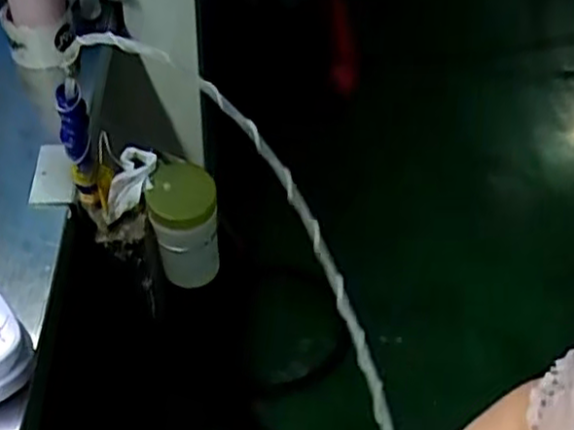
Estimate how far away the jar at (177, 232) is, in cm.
85.3
